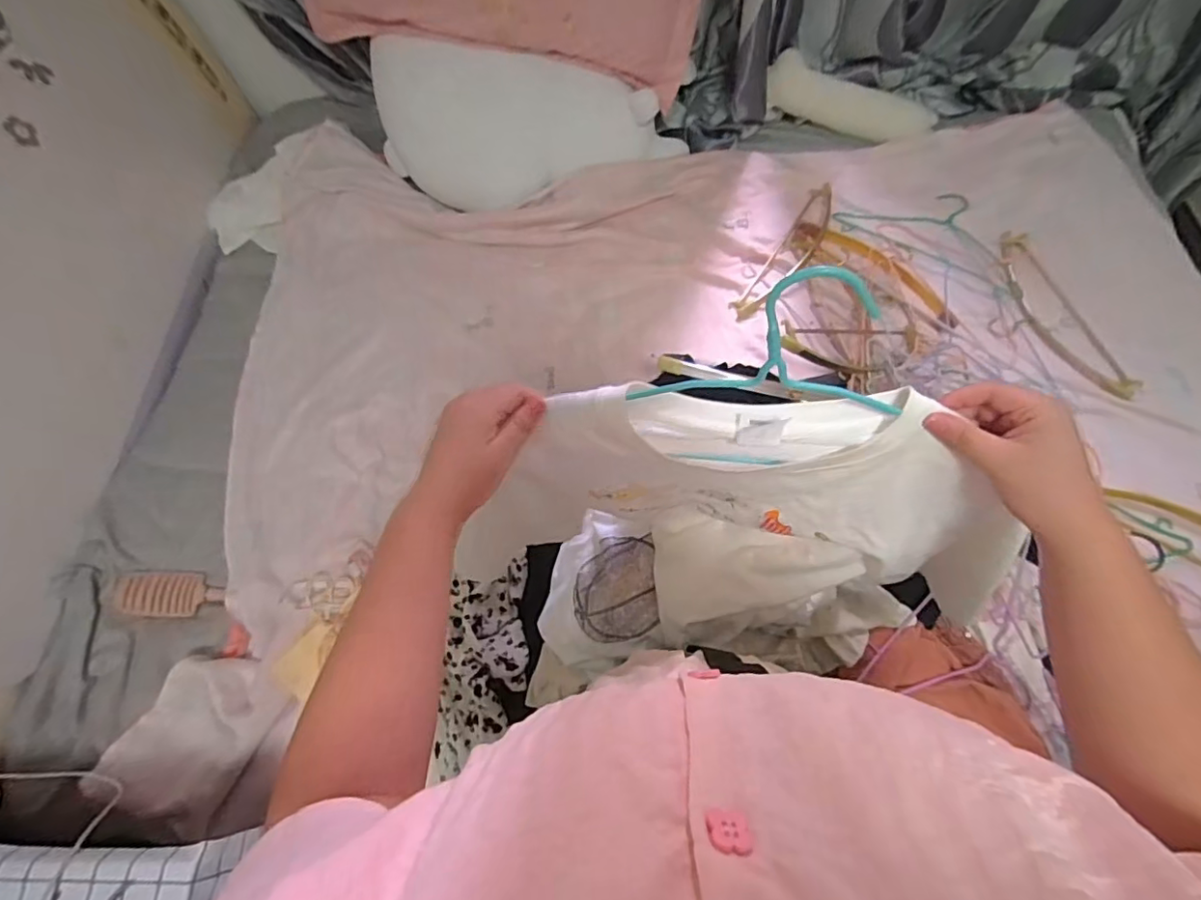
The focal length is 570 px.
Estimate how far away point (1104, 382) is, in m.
1.030
